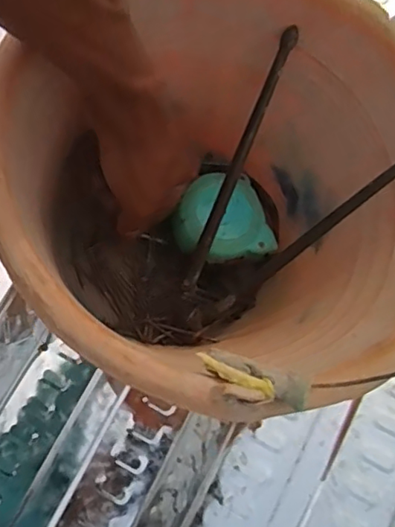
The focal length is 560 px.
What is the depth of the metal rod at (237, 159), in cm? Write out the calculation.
Endpoints: (294, 25), (185, 291)
Physical size ≈ 20.6 cm
Size in the image = √((294 - 185)² + (291 - 25)²) = 287 px
Distance from the camera = focal length · physical size / size in the image = 560 · 20.6 / 287 = 40.2 cm
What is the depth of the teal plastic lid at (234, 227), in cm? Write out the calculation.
Endpoints: (171, 219), (269, 219)
Physical size ≈ 8.0 cm
Size in the image = 269 - 171 = 98 px
Distance from the camera = focal length · physical size / size in the image = 560 · 8.0 / 98 = 45.7 cm
